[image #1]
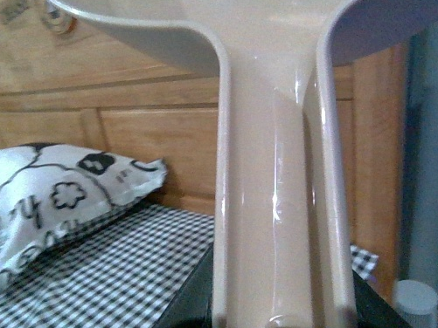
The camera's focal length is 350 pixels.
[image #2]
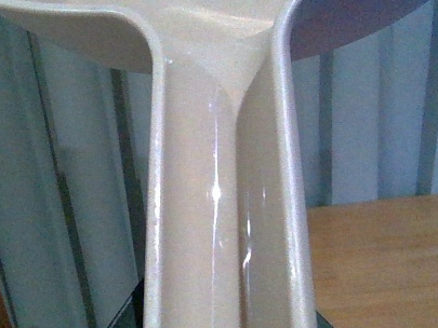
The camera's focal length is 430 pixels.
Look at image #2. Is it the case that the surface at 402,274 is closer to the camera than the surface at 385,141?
yes
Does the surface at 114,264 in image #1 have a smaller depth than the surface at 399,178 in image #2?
yes
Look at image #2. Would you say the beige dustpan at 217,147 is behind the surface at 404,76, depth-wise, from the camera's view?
no
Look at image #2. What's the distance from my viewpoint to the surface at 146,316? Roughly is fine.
7 cm
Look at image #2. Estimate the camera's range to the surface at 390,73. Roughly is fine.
82 cm
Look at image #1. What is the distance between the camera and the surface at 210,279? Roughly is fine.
8 cm
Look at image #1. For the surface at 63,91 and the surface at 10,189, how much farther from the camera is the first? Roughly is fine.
25 cm
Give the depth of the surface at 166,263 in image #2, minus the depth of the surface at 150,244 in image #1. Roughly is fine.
-56 cm
